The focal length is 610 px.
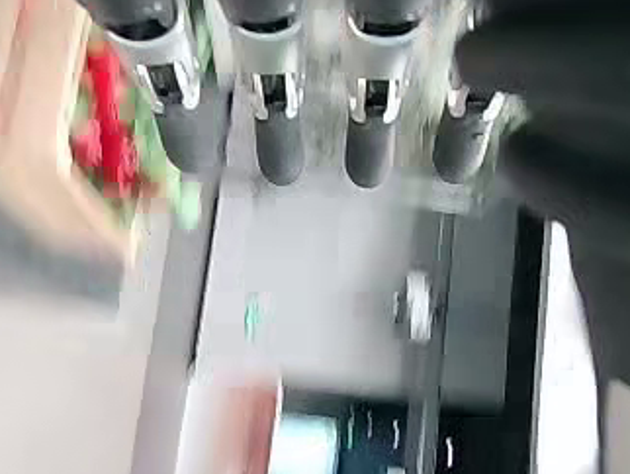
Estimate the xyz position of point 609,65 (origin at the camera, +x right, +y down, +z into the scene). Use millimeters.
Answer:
(29, -16, 64)

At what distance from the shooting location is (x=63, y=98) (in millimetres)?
665

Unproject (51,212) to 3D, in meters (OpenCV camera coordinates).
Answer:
(-0.313, -0.024, 0.772)

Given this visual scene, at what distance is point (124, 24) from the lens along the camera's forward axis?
0.403ft

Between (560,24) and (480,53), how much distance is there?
1.5 cm

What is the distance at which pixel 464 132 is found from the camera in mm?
151

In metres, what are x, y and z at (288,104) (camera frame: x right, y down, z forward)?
(-0.007, -0.032, 0.165)

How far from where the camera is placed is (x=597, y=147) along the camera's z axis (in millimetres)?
74

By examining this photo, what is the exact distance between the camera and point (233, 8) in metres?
0.126

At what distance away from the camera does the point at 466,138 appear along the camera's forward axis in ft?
0.501

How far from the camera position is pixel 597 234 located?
79mm

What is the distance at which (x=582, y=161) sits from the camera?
7.7cm

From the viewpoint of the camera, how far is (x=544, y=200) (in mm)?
85

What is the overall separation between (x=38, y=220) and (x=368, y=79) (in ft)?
2.396
